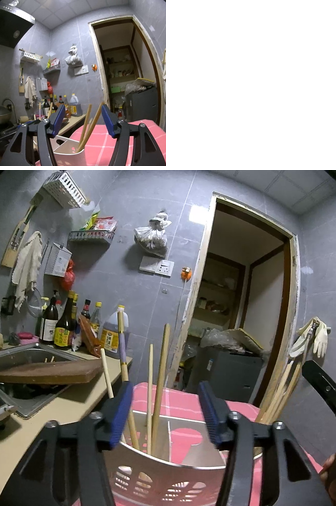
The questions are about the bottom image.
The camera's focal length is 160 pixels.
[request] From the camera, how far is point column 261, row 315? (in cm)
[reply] 148.3cm
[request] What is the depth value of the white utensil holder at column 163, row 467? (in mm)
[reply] 96mm
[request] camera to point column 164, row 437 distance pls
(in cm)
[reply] 15.1cm
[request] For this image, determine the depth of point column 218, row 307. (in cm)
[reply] 211.3cm
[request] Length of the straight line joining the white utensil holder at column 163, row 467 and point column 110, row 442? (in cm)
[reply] 6.9cm
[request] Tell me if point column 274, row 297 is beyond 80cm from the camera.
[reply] yes
